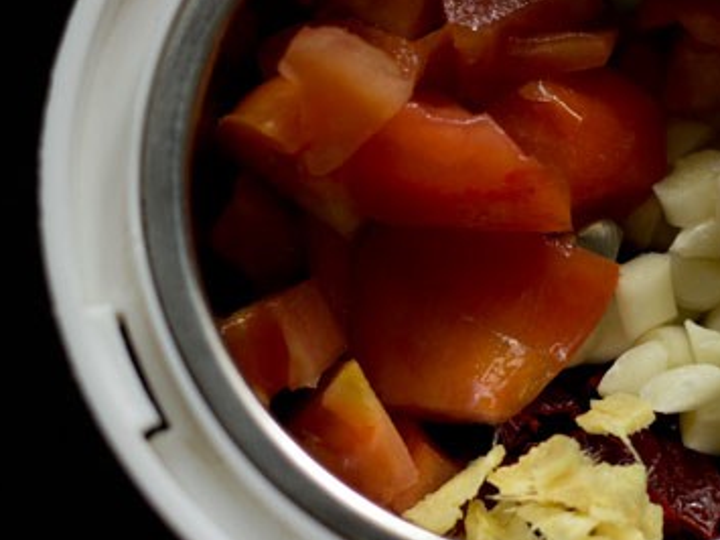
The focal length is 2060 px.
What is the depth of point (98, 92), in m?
0.236
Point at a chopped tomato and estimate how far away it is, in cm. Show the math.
Location: (471, 317)
Edges: (349, 329), (609, 301)
Size in pixels = sqrt((609 - 349)^2 + (329 - 301)^2) = 262 px
Actual size ≈ 3.2 cm
Distance = focal length * actual size / size in pixels = 2060 * 3.2 / 262 = 25.2 cm
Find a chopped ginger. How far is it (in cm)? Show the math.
Location: (453, 494)
Edges: (420, 526), (504, 447)
Size in pixels = sqrt((504 - 420)^2 + (526 - 447)^2) = 115 px
Actual size ≈ 1.4 cm
Distance = focal length * actual size / size in pixels = 2060 * 1.4 / 115 = 25.1 cm
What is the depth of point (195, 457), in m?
0.233
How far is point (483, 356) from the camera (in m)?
0.254
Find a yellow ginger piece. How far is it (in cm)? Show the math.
Location: (570, 506)
Edges: (469, 510), (660, 514)
Size in pixels = sqrt((660 - 469)^2 + (514 - 510)^2) = 191 px
Actual size ≈ 2.3 cm
Distance = focal length * actual size / size in pixels = 2060 * 2.3 / 191 = 24.8 cm
